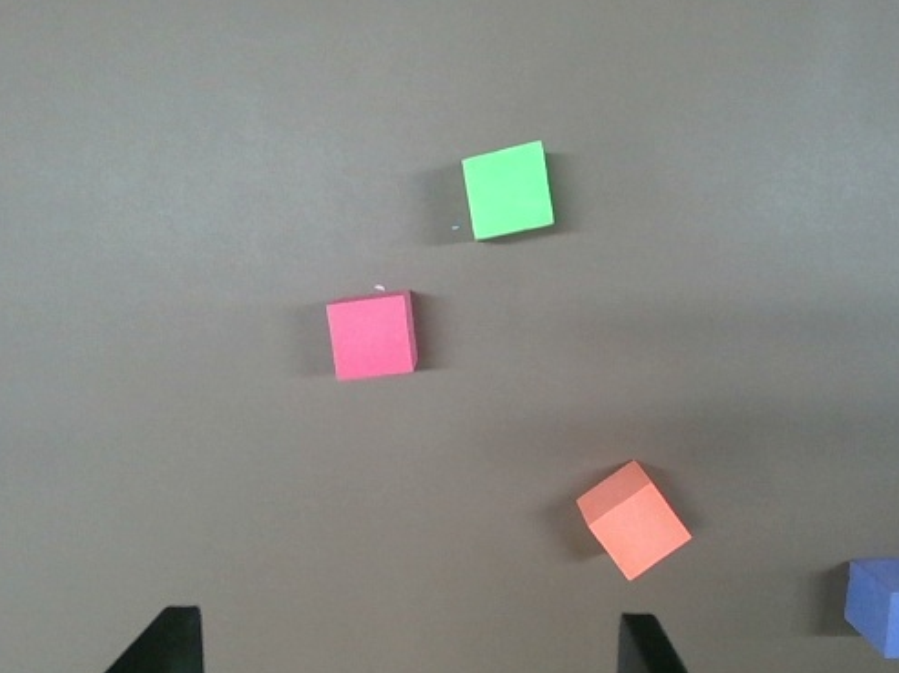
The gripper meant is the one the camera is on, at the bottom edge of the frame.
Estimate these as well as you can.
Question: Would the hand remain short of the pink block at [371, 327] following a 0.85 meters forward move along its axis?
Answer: no

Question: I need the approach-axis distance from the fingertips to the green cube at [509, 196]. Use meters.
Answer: 0.369 meters.

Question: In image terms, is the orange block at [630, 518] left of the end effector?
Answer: no

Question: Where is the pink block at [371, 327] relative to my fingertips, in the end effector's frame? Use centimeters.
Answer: It's 5.5 centimeters left, 7.0 centimeters up and 38.1 centimeters forward in the gripper's frame.

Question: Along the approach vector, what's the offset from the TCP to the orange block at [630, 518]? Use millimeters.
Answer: About 395 millimeters along the axis.

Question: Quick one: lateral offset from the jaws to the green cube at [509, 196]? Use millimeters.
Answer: Something like 49 millimeters right.

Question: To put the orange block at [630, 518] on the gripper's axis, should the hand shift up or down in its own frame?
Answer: You'd move down.

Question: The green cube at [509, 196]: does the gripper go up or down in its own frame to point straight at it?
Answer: It's up.

